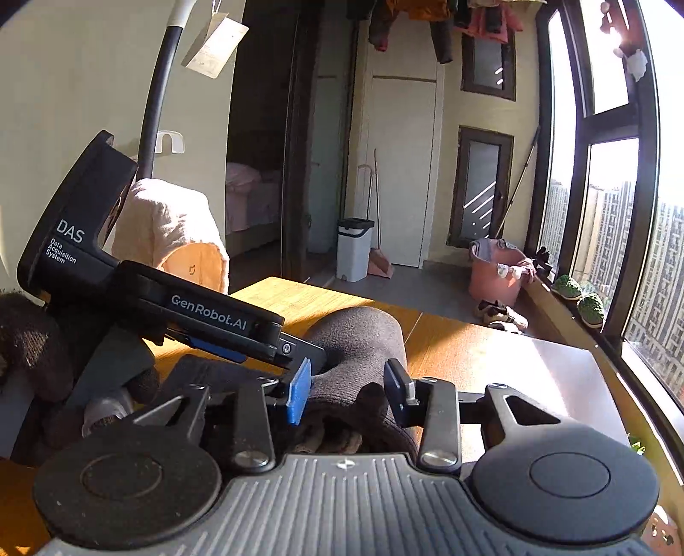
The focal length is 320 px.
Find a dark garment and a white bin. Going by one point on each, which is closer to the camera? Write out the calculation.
Dark garment: at (440, 29), depth ~ 147.6 cm
White bin: at (355, 232), depth ~ 203.6 cm
Depths: 147.6 < 203.6
Answer: dark garment
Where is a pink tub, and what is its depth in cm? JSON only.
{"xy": [487, 292], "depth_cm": 189.0}
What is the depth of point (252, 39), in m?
1.409
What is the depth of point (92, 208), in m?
0.118
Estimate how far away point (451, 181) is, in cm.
237.8
